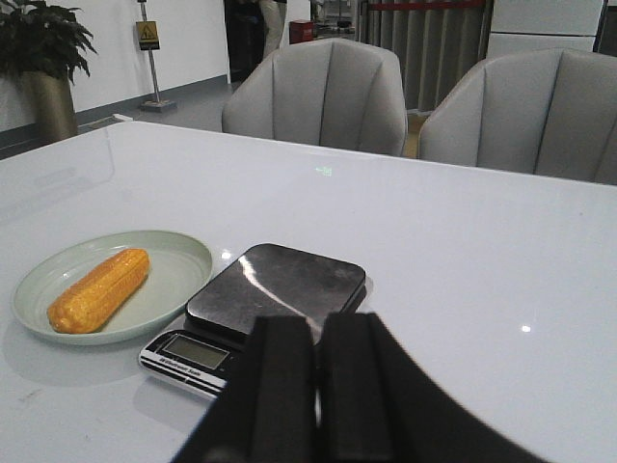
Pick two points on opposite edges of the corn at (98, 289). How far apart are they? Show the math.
Actual size ≈ 4.5 cm
Edges: (85, 275), (117, 308)
Size in the image = √((117 − 85)² + (308 − 275)²) = 46 px
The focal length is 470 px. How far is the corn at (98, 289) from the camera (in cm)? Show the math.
Depth = focal length × actual size ÷ size in the image = 470 × 4.5 ÷ 46 = 46.0 cm
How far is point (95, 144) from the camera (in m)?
1.012
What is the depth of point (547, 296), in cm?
50.5
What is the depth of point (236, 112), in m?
1.232
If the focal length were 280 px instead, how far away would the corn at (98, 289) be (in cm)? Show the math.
Depth = focal length × actual size ÷ size in the image = 280 × 4.5 ÷ 46 = 27.4 cm
